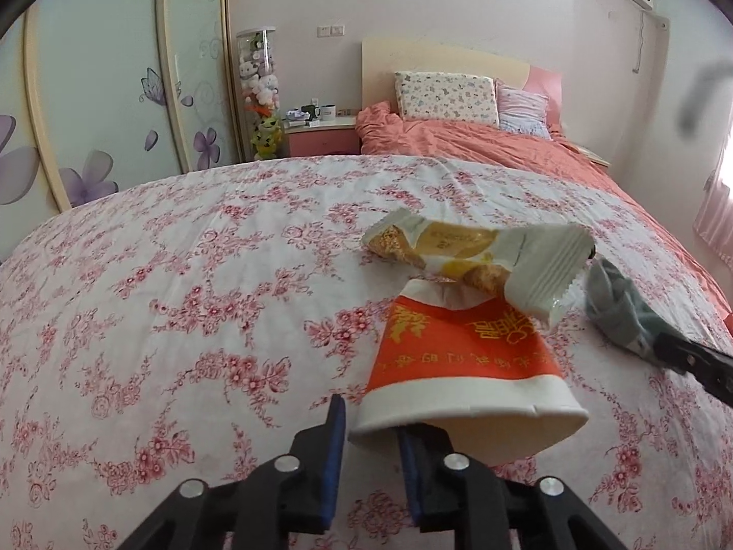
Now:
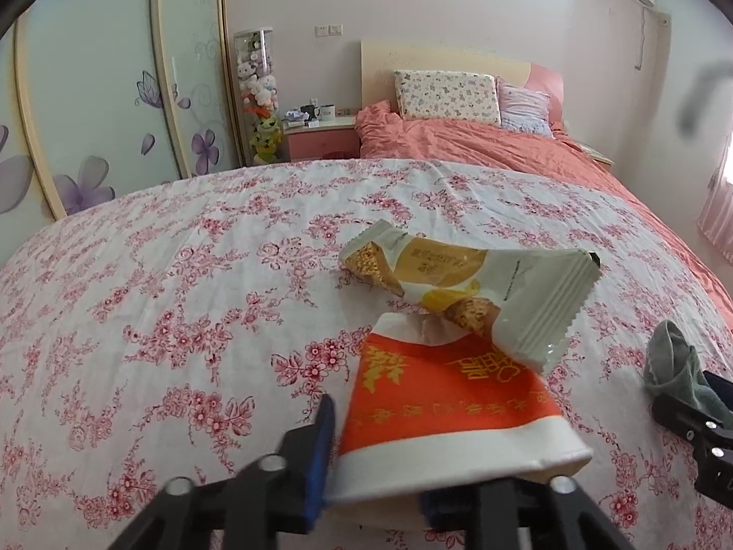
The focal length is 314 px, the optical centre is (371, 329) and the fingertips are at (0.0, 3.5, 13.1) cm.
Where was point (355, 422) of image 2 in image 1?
[381, 366]
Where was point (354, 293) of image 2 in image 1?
[377, 269]
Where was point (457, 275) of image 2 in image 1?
[472, 249]
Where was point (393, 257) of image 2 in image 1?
[413, 238]
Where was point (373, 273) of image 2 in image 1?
[395, 250]
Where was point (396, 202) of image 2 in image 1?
[408, 193]
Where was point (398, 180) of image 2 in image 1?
[407, 174]
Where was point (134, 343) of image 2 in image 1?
[162, 315]
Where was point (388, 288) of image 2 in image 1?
[411, 262]
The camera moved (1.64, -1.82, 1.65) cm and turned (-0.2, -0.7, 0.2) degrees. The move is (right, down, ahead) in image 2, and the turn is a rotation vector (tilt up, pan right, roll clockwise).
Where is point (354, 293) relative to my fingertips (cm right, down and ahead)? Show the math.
Same point in image 1: (377, 269)
Lens distortion: small
Corrected for the turn = (377, 269) rotated by (0.2, 0.7, -0.2) degrees = (381, 268)
Disparity in x = 381 - 354 = 27 px
Pixels from centre = 381 - 371 = 10 px
Depth = (focal length * move right - pixels from centre * move ahead) / disparity = (314 * 1.64 - 10 * 1.65) / 27 = (514.96 - 16.5) / 27 = 498.46 / 27 = 18.5 cm
Right of the camera = (x - centre x) * depth / focal length = (354 - 371) * 18.5 / 314 = -1.0 cm
Down from the camera = (y - centre y) * depth / focal length = (293 - 329) * 18.5 / 314 = -2.1 cm
Offset = (right, down, depth) - fingertips = (-1.0, -2.1, 18.5) - (0.0, 3.5, 13.1) = (-1.0, -5.6, 5.4) cm
Would closing now pinch that exact spot? no
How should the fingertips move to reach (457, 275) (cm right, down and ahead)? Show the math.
Same point in image 1: (472, 249)
Lens distortion: too large to triangulate
Depth by eye ≈ 13.6 cm
Right of the camera ≈ 3.9 cm
Down from the camera ≈ -2.4 cm
Offset = (right, down, depth) - fingertips = (3.9, -2.4, 13.6) - (0.0, 3.5, 13.1) = (3.9, -5.9, 0.5) cm
Would closing now pinch that exact spot? no
